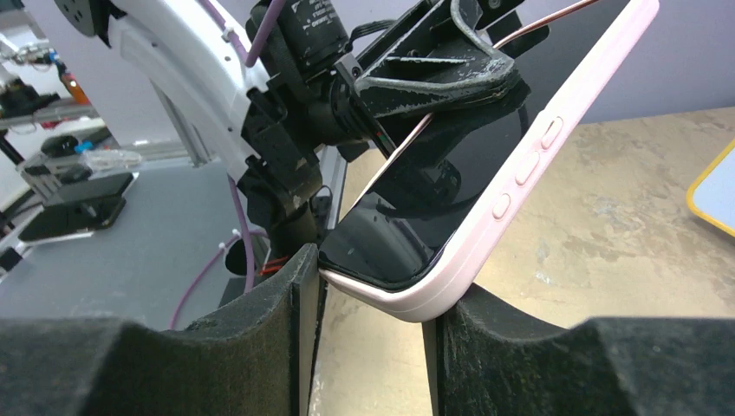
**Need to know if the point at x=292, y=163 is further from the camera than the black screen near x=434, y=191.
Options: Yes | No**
Yes

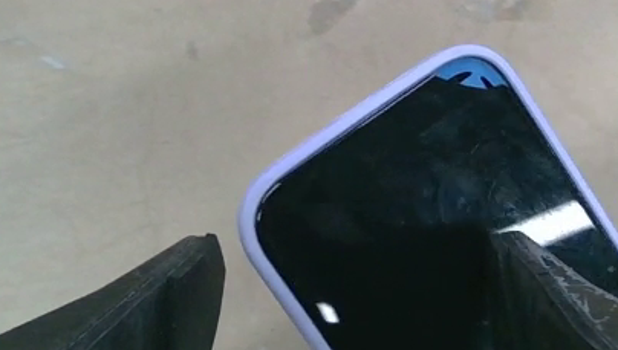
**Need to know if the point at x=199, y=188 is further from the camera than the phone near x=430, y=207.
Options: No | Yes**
Yes

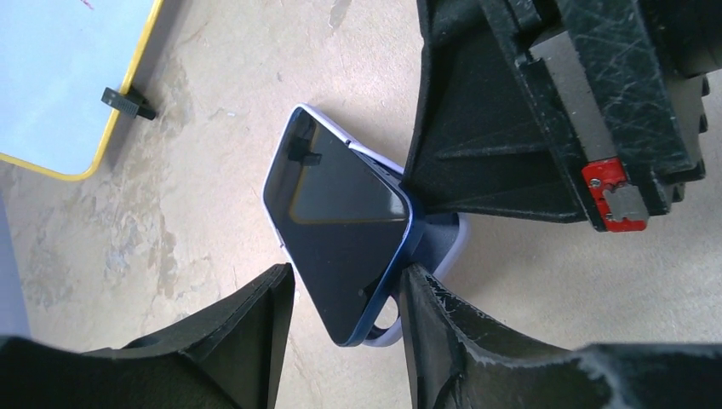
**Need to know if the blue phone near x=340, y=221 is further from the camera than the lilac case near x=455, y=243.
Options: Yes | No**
Yes

